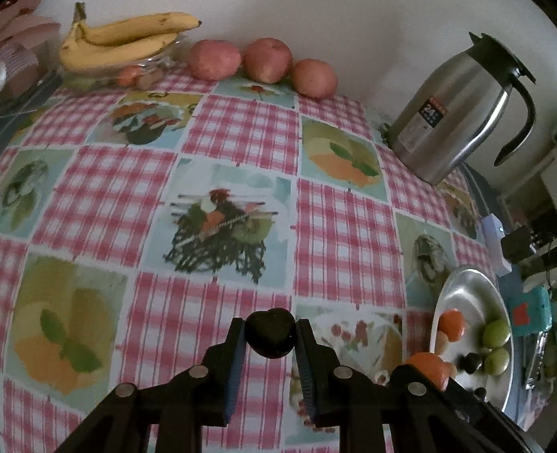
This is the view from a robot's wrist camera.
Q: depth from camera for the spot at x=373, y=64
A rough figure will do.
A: Roughly 0.35 m from the viewpoint.
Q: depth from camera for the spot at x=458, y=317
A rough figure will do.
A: Estimated at 0.19 m.
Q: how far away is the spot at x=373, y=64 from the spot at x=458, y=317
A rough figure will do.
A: approx 0.41 m
